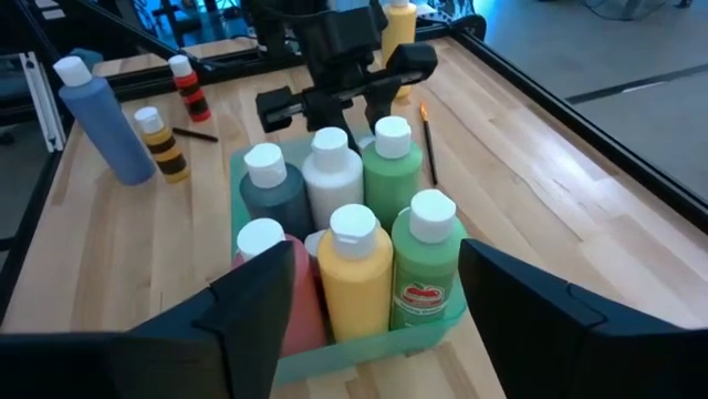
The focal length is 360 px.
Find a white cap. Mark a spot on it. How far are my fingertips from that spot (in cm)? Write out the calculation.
Where the fingertips would meet: at (387, 258), depth ≈ 10.9 cm
White cap: at (434, 208), depth ≈ 21.7 cm
Ahead = object depth − fingertip depth = 21.7 − 10.9 = 10.8 cm
Right of the fingertips ≈ 3.9 cm
Down from the fingertips ≈ -1.1 cm
Distance = √(ahead² + right² + down²) = √(10.8² + 3.9² + (-1.1)²) = 11.5 cm
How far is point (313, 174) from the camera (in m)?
0.278
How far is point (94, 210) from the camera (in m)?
0.457
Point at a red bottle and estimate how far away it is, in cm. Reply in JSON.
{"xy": [188, 84], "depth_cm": 53.4}
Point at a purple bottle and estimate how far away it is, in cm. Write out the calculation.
Location: (86, 94)
Edge pixels: (85, 132), (119, 108)
Size in pixels = √((119 − 85)² + (132 − 108)²) = 42 px
Real size ≈ 4.9 cm
Distance from the camera = focal length × real size ÷ size in pixels = 360 × 4.9 ÷ 42 = 42.0 cm
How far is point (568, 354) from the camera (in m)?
0.064
